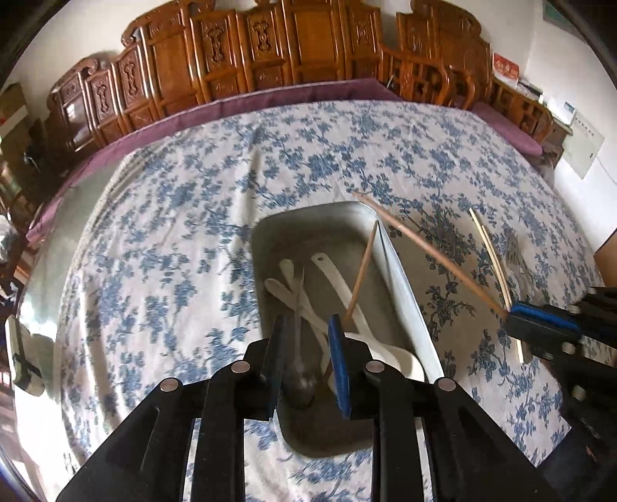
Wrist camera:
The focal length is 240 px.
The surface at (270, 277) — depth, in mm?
Around 235mm
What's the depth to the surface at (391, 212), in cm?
Around 28.4cm
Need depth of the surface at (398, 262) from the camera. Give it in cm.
Around 18.5cm
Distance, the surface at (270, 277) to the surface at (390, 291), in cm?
Around 11.9cm
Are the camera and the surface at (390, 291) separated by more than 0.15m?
Yep
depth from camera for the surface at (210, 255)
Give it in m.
Around 0.265m
